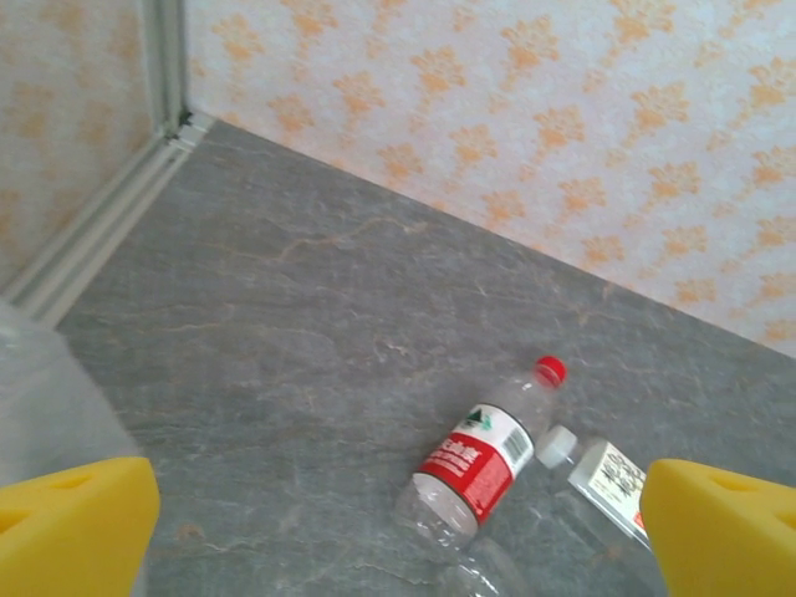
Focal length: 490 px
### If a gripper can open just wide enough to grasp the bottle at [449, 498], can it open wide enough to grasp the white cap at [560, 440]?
Yes

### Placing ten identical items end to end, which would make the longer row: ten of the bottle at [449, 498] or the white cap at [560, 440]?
The bottle

